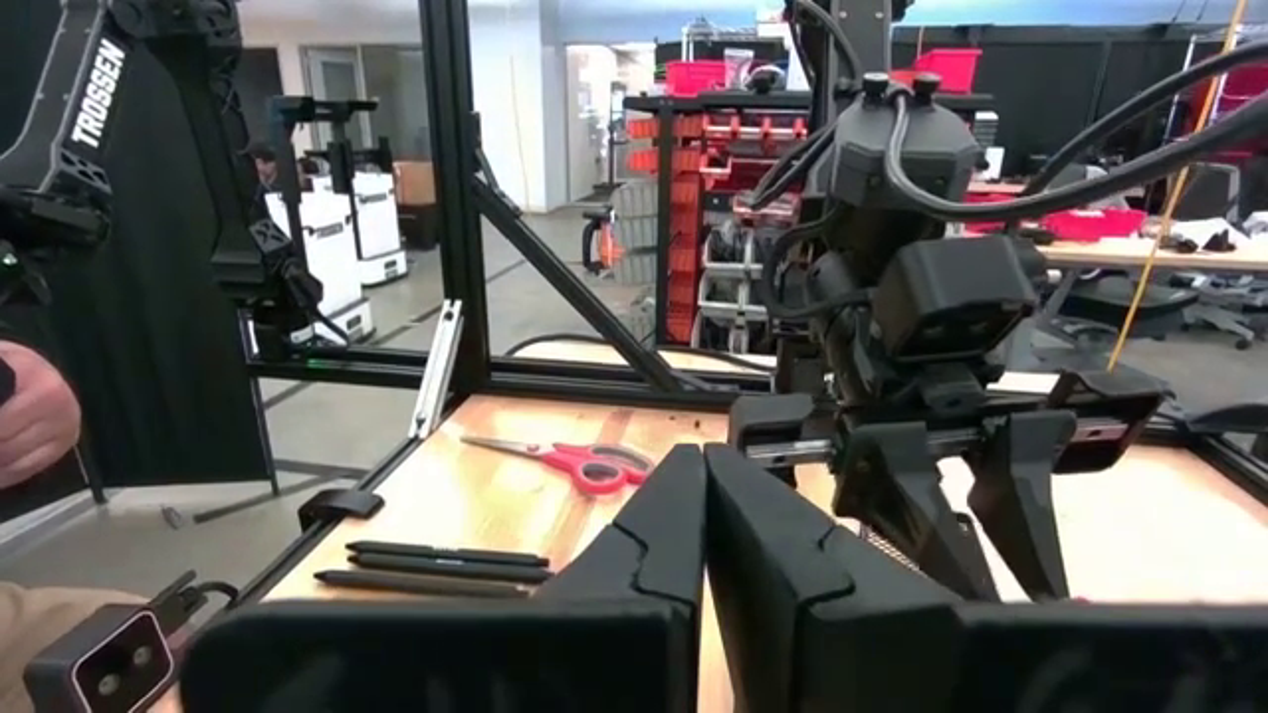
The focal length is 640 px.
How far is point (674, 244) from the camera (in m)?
2.378
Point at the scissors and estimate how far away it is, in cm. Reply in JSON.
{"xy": [601, 466], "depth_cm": 55.0}
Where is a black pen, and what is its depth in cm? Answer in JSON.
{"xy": [337, 577], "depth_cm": 41.6}
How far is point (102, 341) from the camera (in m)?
1.798
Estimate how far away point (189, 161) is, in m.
1.697
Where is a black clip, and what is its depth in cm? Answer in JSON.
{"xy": [337, 504], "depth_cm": 49.0}
